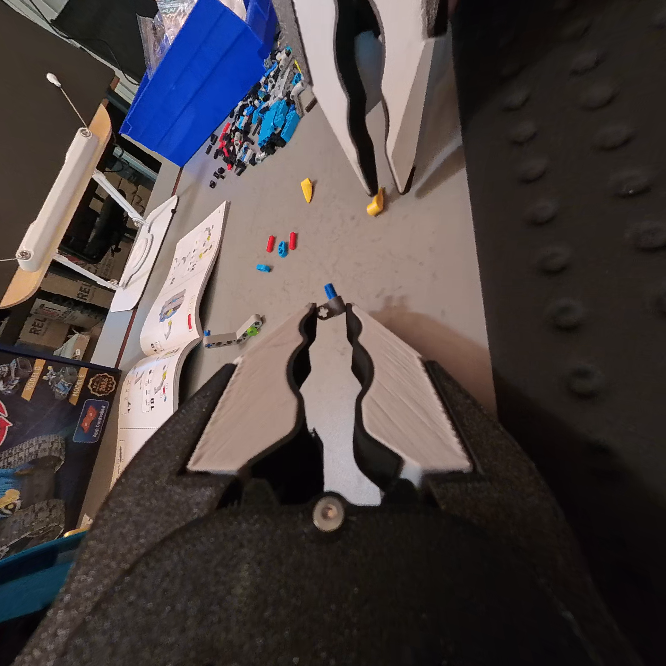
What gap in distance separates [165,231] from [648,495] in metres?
0.595

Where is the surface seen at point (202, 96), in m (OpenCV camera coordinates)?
(-0.207, -0.373, 0.442)

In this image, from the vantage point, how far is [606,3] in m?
0.115

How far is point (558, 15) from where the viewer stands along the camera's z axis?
126 millimetres

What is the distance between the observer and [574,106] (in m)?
0.111

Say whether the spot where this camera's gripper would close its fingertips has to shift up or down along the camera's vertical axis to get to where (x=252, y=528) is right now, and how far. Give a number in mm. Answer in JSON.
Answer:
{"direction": "down", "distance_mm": 49}

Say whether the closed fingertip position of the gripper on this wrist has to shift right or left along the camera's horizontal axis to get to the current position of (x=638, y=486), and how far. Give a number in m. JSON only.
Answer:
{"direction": "right", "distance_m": 0.079}

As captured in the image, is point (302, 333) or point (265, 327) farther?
point (265, 327)

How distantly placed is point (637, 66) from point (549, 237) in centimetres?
6.9

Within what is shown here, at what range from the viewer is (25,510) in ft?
0.993

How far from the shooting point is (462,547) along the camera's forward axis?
47 millimetres

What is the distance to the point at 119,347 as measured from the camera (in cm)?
45.0

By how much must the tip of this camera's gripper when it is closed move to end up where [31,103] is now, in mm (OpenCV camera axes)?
(-402, -292, 220)

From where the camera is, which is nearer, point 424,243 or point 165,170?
point 424,243

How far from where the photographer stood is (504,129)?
0.128 m

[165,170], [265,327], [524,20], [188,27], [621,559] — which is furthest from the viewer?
[165,170]

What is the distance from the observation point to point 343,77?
0.463 ft

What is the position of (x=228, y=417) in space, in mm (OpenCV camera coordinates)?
(-28, 23, 75)

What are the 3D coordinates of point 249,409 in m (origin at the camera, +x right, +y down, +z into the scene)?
(-0.023, 0.021, 0.077)

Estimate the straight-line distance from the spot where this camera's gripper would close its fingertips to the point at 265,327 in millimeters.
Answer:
92

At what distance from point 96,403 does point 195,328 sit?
0.221 metres

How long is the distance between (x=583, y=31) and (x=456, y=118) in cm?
6.2

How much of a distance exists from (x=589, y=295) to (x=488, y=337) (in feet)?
0.108

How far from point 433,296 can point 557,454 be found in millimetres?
84

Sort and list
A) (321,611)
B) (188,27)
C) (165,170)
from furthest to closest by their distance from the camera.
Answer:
(165,170), (188,27), (321,611)

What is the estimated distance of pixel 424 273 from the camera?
15.3 cm

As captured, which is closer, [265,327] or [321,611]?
[321,611]
